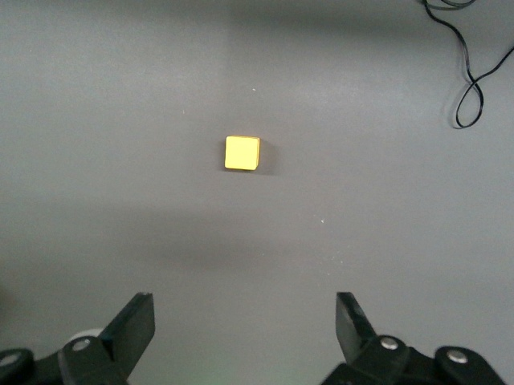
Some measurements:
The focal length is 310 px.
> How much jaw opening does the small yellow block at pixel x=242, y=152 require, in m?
around 0.052 meters
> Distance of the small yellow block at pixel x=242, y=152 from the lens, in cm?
around 49.2 centimeters
